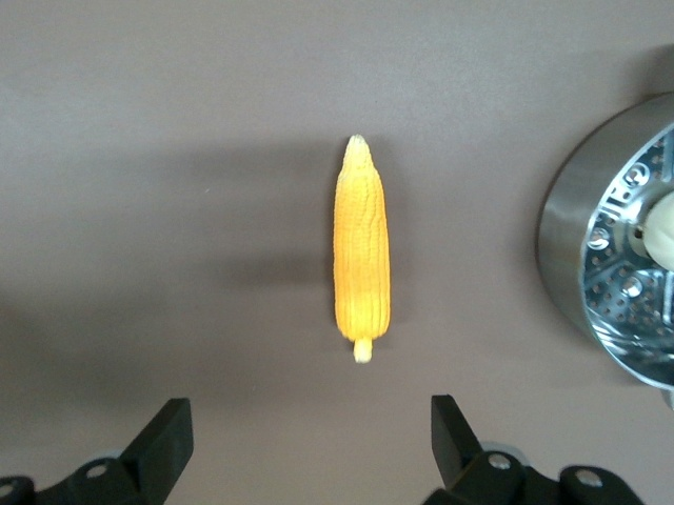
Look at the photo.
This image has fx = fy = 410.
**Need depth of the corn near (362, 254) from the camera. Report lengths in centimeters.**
34.3 centimeters

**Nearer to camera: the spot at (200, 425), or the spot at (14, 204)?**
the spot at (14, 204)

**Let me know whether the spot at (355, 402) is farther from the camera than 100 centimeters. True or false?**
false

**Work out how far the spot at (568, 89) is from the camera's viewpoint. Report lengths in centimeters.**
33.5 centimeters

